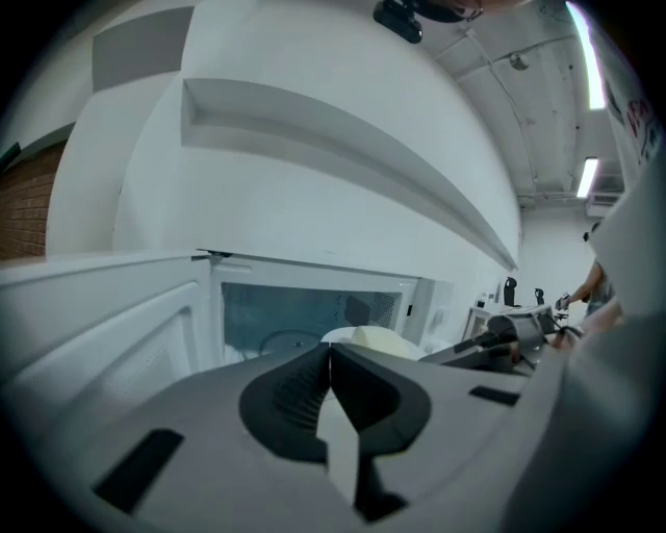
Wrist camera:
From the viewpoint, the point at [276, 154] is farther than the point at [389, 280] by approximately 0.194 m.
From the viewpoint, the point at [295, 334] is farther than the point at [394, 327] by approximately 0.123 m.
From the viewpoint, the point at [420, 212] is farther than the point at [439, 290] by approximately 0.499 m.
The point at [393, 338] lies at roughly 0.177 m from the camera.
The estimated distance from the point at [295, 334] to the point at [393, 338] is 0.294 m.
